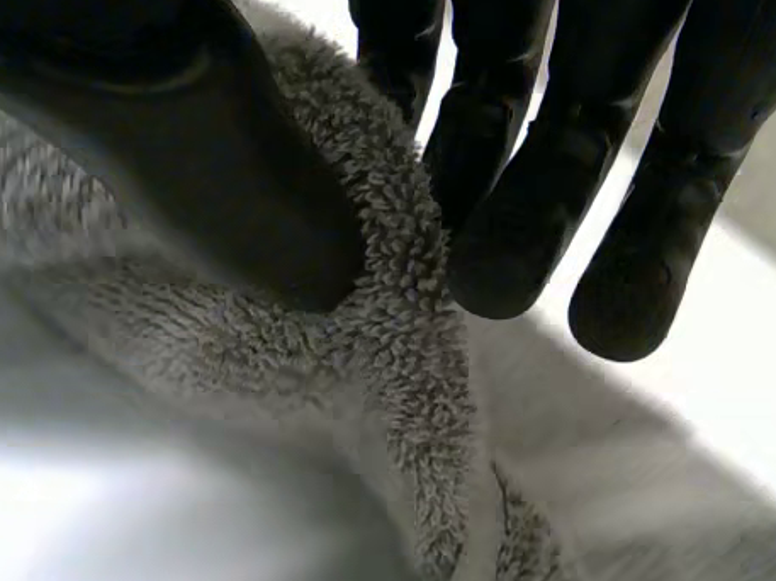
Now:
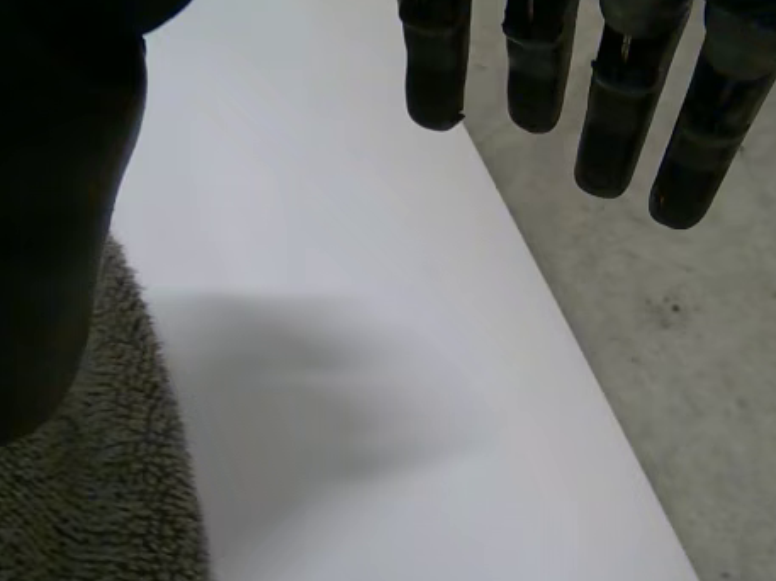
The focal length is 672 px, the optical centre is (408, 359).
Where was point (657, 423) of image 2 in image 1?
out of view
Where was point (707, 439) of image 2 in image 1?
out of view
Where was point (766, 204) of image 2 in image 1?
out of view
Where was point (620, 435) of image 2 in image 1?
out of view
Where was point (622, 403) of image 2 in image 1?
out of view
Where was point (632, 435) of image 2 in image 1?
out of view
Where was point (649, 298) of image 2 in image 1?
out of view
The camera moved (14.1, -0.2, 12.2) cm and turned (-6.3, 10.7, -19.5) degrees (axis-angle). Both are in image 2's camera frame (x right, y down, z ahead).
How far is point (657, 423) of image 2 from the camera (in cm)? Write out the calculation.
Same point in image 1: out of view, so can't triangulate
Depth by eye ≈ 50.2 cm
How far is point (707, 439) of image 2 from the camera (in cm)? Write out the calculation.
Same point in image 1: out of view, so can't triangulate
Depth by eye ≈ 48.3 cm
